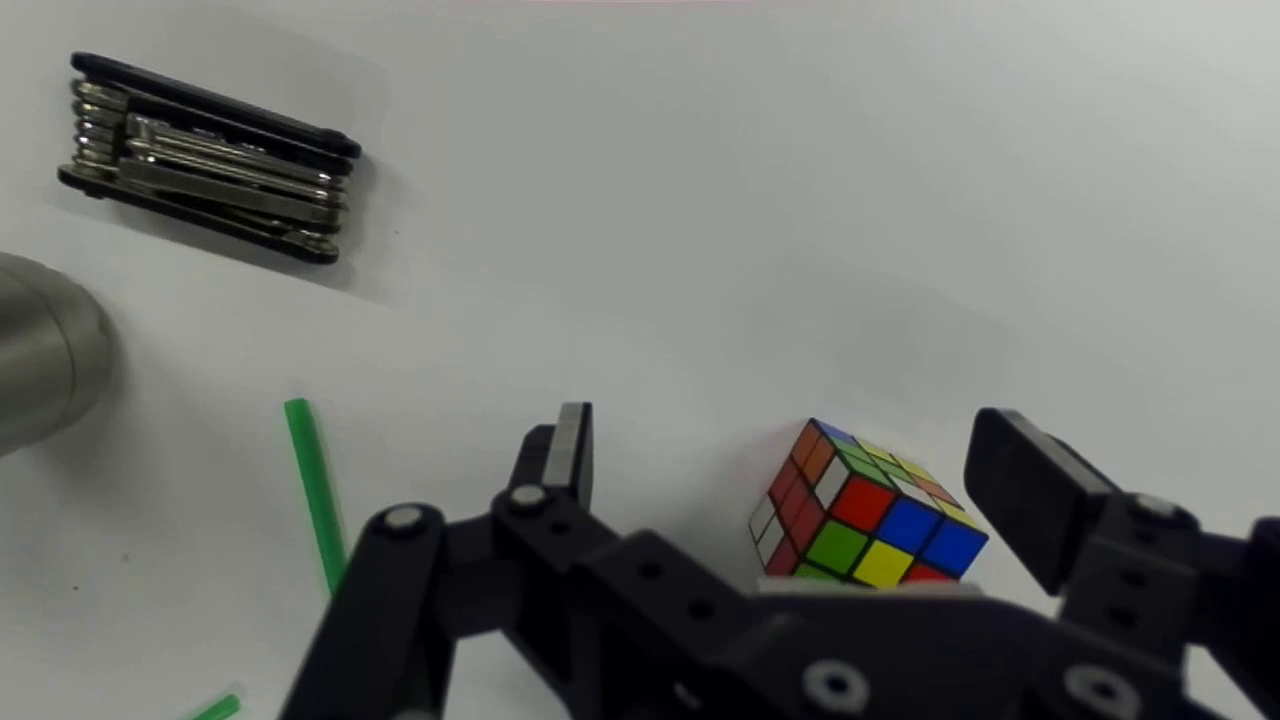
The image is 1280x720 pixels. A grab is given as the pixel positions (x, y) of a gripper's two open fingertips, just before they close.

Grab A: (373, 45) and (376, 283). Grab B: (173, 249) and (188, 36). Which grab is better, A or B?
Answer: B

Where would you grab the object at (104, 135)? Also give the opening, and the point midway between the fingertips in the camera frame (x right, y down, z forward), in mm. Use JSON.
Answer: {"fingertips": [[215, 252], [245, 66]], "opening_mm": 65, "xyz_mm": [-139, -68, 238]}

